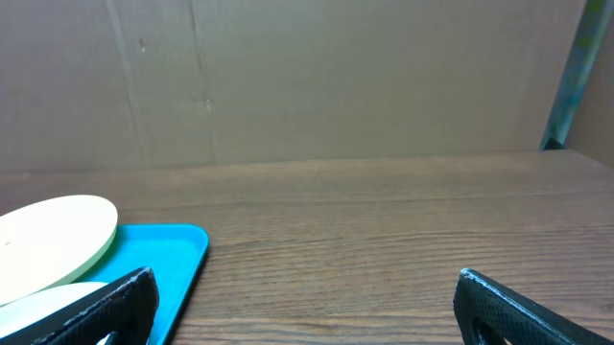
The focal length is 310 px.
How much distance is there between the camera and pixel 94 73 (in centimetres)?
58.3

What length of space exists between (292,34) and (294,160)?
0.245m

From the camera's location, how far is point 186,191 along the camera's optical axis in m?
0.549

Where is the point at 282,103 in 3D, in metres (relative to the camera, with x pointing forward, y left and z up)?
(0.612, 0.043, 0.134)

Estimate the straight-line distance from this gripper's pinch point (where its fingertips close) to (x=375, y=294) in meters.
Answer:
0.256

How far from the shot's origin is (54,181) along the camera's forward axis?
60.7 cm

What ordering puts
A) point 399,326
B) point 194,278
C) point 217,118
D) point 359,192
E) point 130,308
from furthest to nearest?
1. point 217,118
2. point 359,192
3. point 194,278
4. point 399,326
5. point 130,308

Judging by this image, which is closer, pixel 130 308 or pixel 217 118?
pixel 130 308

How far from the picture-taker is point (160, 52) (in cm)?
57.0

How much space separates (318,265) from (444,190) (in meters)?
0.272

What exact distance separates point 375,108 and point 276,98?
19.7cm

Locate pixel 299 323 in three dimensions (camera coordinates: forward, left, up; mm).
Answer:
(294, 4, -144)

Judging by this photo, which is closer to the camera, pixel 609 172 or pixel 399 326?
pixel 399 326

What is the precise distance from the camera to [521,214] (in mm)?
442

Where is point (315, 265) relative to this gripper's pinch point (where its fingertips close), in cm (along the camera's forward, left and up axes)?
(26.9, -1.3, -7.6)

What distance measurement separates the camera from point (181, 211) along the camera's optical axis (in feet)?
1.593

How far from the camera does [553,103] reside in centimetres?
62.2

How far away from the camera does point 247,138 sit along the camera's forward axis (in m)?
0.641

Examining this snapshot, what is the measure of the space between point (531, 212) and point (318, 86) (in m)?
0.404

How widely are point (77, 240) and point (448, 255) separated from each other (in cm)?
47.2

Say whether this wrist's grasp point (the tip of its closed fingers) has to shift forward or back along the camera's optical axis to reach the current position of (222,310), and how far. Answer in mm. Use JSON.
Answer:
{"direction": "forward", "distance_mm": 217}

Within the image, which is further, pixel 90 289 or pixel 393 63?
pixel 393 63

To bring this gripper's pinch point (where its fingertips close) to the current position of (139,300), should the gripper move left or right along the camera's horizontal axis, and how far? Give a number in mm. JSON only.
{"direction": "left", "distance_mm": 45}

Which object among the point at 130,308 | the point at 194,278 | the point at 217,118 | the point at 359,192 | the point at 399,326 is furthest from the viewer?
the point at 217,118

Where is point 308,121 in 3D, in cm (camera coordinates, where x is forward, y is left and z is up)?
(62.9, -0.9, 10.1)

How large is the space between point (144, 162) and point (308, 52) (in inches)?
16.17

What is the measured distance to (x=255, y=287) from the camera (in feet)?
1.108
